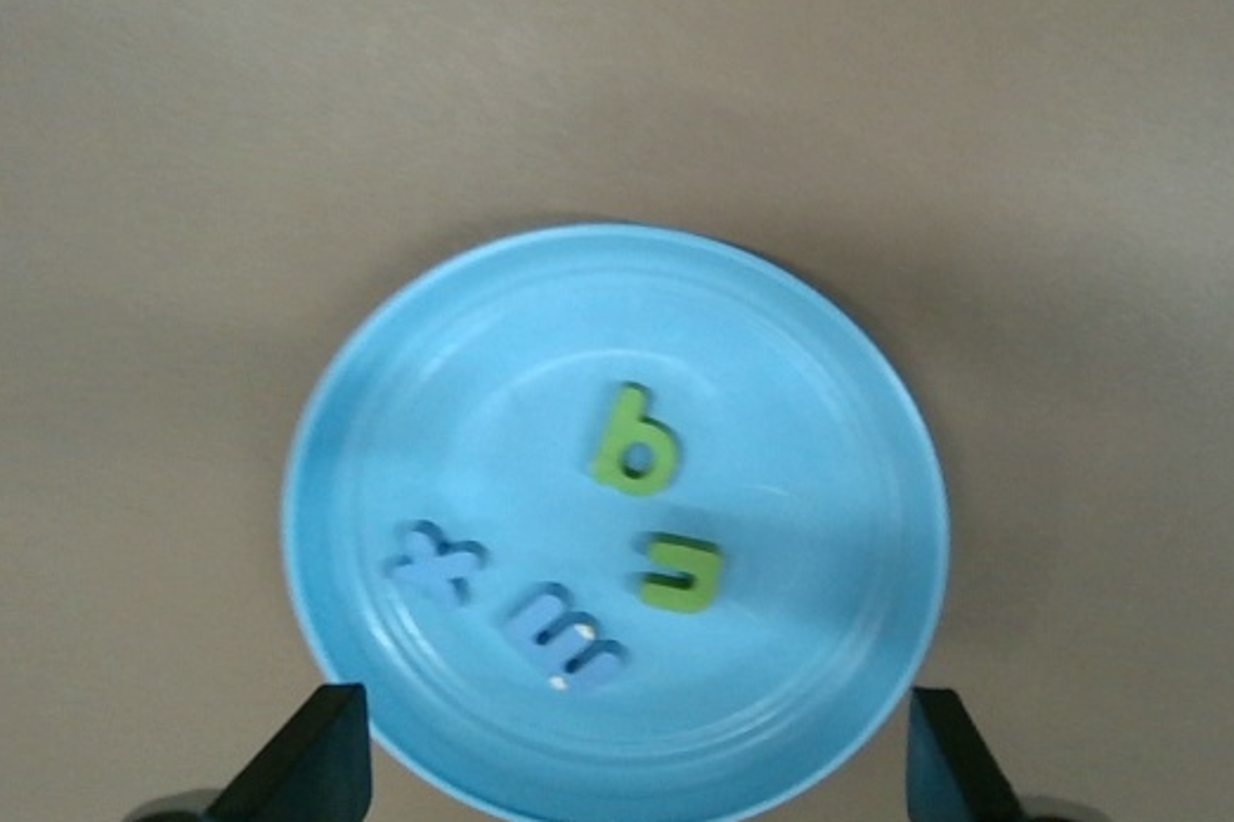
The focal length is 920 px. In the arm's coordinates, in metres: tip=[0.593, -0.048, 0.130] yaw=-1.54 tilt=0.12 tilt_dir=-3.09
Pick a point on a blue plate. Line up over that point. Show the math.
Blue plate: pixel (618, 535)
Spot straight below the gripper: (662, 499)
Error right in the image ≈ -0.014 m
Error up in the image ≈ -0.013 m
Image right, in the arm's axes = (cos(yaw), sin(yaw)) = (cos(-1.54), sin(-1.54)) = (0.031, -1.000)
Image up, in the arm's axes = (-sin(yaw), cos(yaw)) = (1.000, 0.031)
Move = error right · image right + error up · image up = -0.014 · (0.031, -1.000) + (-0.013) · (1.000, 0.031) = (-0.013, 0.014) m
New position = tip + move = (0.593, -0.048) + (-0.013, 0.014) = (0.580, -0.034) m
Distance to move = √((-0.013)² + 0.014²) = 0.019 m
Lined up before the move (within 0.02 m)? 0.019 < 0.02, so yes
